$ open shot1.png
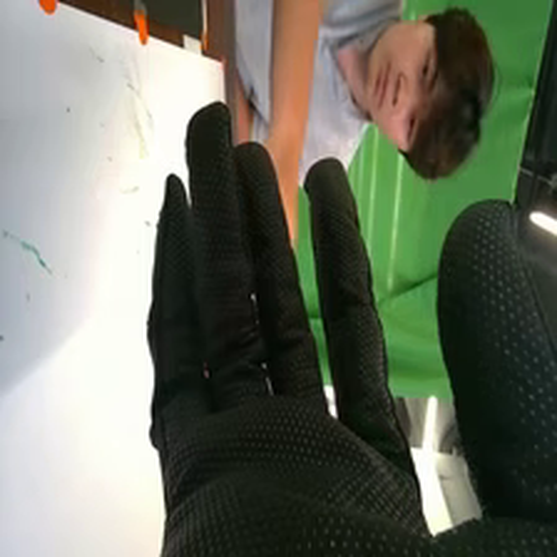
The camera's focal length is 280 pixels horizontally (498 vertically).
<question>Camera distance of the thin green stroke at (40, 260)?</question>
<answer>15.0 centimeters</answer>
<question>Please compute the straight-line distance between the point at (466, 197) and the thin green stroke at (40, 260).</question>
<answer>183.2 centimeters</answer>
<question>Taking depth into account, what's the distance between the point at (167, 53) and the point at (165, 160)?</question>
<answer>5.6 centimeters</answer>
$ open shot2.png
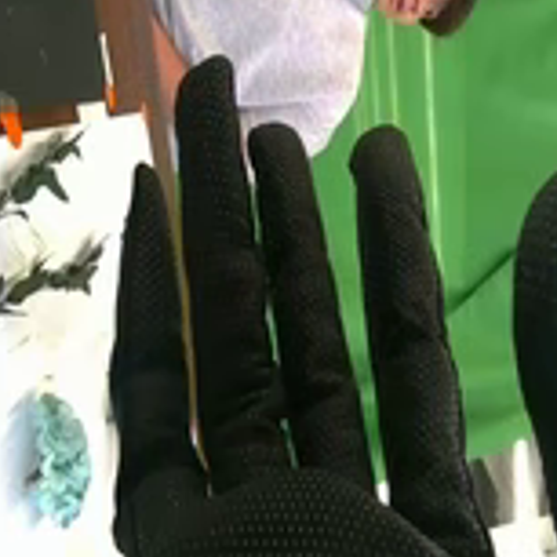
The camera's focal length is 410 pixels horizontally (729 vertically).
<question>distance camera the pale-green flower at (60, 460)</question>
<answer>23.9 centimeters</answer>
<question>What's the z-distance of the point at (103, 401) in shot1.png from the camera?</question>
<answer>19.9 centimeters</answer>
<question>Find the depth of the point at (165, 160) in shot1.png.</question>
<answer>26.5 centimeters</answer>
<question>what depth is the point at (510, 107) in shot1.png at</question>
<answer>142.7 centimeters</answer>
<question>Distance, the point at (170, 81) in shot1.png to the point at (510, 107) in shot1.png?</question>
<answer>177.1 centimeters</answer>
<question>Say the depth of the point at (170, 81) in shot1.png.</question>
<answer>26.8 centimeters</answer>
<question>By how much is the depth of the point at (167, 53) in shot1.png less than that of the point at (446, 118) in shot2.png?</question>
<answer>129.7 centimeters</answer>
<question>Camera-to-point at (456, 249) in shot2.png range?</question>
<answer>164.9 centimeters</answer>
